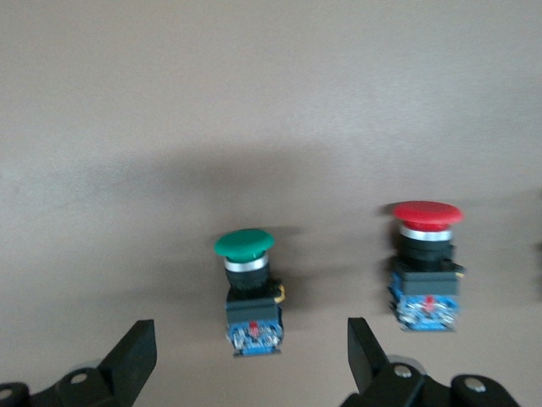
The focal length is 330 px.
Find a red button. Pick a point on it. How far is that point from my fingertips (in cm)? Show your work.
Where the fingertips would meet: at (251, 324), depth ≈ 16.4 cm
Red button: at (420, 215), depth ≈ 18.9 cm
Forward = object depth − fingertip depth = 18.9 − 16.4 = 2.5 cm
Right of the fingertips ≈ 9.6 cm
Down from the fingertips ≈ -5.3 cm
Total distance = √(forward² + right² + down²) = √(2.5² + 9.6² + (-5.3)²) = 11.2 cm
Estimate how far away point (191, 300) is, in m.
0.24
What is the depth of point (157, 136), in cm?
22.2
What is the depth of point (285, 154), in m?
0.22
